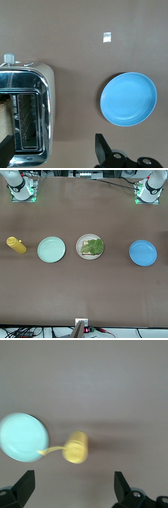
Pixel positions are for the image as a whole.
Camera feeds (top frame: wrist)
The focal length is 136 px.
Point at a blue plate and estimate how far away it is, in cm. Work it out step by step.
Position in the image: (128, 99)
Opposite edges: (107, 120), (149, 78)
Size in the image = √((149 - 107)² + (120 - 78)²) = 59 px
True size ≈ 20.1 cm
Distance = focal length · true size / size in the image = 136 · 20.1 / 59 = 46.3 cm
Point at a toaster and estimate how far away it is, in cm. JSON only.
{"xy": [44, 84], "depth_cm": 28.8}
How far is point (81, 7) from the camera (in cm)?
41.8
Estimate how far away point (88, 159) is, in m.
0.55
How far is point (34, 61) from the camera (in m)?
0.45
